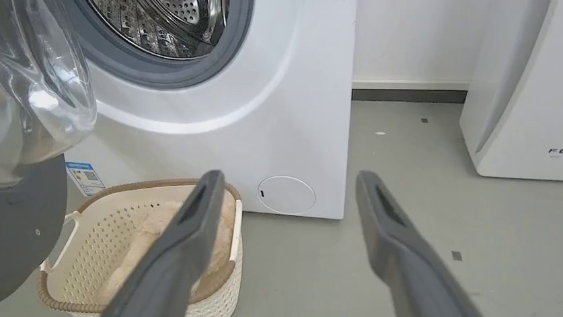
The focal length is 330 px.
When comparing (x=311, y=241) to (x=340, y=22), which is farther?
(x=311, y=241)

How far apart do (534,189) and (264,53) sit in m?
0.664

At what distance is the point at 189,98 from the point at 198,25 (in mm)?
394

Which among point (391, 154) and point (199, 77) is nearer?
point (199, 77)

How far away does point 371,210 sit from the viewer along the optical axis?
0.097m

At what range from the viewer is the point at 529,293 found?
544mm

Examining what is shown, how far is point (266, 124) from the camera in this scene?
0.541 metres

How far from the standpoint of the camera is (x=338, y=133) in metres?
0.527

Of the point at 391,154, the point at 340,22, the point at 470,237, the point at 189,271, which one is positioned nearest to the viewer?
the point at 189,271

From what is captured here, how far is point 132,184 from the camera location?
0.613m

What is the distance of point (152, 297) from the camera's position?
6.8 cm

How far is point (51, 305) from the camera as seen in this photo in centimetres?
43.9

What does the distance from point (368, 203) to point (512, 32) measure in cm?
67.5

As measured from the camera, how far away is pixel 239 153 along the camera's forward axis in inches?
23.31

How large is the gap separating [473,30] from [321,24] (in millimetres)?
635

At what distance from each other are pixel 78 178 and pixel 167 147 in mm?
277

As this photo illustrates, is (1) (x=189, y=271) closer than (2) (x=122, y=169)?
Yes

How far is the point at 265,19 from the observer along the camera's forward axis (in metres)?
0.450

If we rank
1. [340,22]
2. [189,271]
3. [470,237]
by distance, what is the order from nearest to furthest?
[189,271]
[340,22]
[470,237]

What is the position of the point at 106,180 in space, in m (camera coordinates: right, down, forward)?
(-0.383, 0.047, 0.722)

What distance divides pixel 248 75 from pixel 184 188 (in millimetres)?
248

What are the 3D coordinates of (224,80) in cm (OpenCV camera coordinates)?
(-8.9, -12.3, 52.4)

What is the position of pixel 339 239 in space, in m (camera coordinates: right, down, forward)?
(0.117, 0.165, 0.667)
